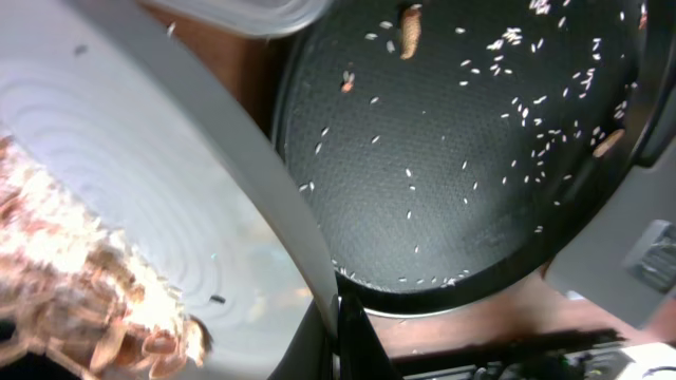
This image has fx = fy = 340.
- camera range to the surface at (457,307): 35.1 centimeters
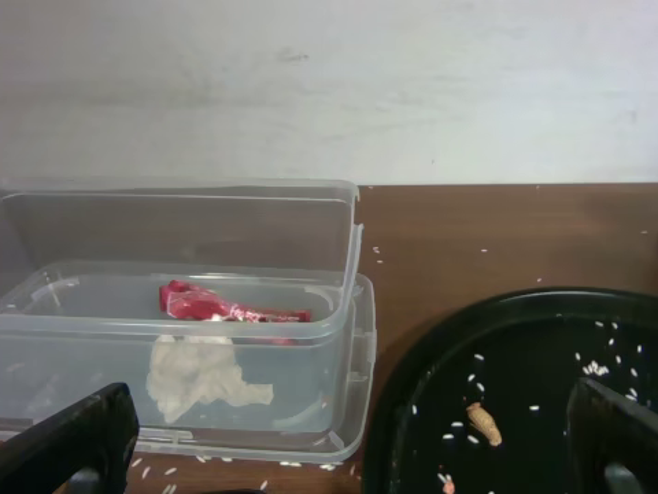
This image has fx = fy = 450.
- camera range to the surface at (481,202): 57.4 centimeters
